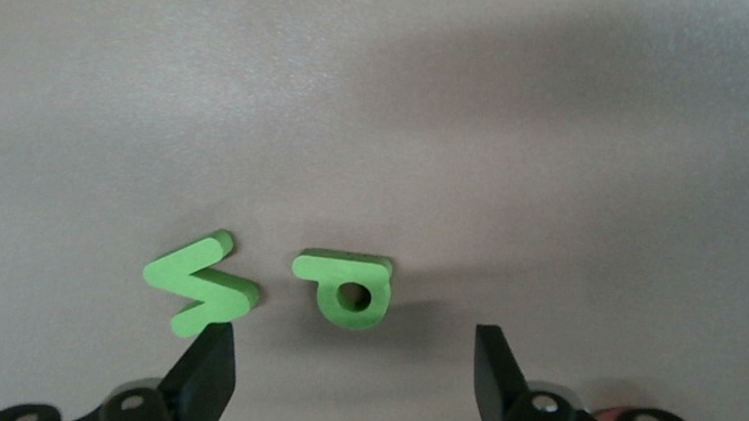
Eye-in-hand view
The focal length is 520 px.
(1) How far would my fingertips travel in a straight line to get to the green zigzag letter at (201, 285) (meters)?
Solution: 0.059 m
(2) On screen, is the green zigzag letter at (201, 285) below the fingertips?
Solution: no
